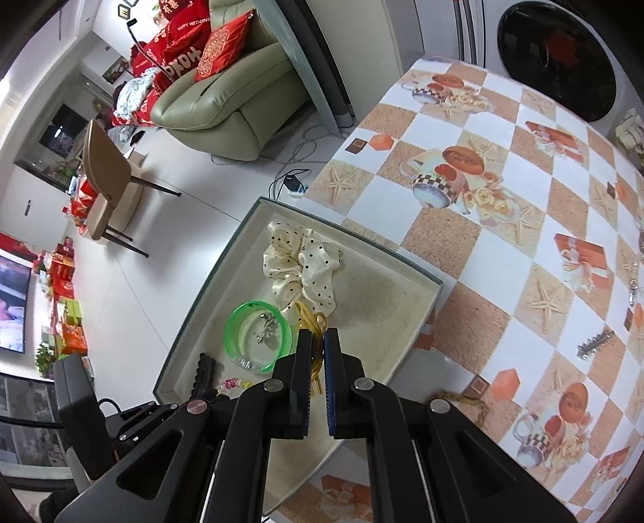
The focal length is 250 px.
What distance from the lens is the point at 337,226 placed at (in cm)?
22.2

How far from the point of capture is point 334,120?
0.917 meters

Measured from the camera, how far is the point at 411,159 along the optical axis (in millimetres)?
251

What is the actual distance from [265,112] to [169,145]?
61.01 inches

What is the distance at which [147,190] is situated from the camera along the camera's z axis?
63.77 inches

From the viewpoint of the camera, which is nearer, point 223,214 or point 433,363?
point 433,363

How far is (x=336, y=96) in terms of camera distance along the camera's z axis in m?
0.825

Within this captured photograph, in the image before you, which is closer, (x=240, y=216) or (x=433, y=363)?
(x=433, y=363)

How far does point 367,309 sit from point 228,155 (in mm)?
1062

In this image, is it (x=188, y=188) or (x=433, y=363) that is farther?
(x=188, y=188)

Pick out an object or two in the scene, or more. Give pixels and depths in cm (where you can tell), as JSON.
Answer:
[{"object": "shallow beige tray", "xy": [402, 306], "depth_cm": 21.4}, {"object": "cream polka-dot scrunchie", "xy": [300, 268]}, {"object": "sunflower charm", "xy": [310, 314]}, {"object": "green bangle", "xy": [257, 342]}, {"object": "chair", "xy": [108, 181]}, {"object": "checkered orange tablecloth", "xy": [503, 201], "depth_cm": 20.0}]

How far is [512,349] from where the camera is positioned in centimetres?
16.5

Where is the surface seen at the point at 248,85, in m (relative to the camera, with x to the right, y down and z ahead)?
(-0.224, -0.631, 0.628)

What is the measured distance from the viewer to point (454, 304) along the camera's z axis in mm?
199

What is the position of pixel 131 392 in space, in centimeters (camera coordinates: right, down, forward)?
(-119.0, 75.6, 113.4)

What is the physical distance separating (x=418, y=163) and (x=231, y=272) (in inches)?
9.97

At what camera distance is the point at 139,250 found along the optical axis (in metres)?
1.286

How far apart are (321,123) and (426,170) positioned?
3.478ft
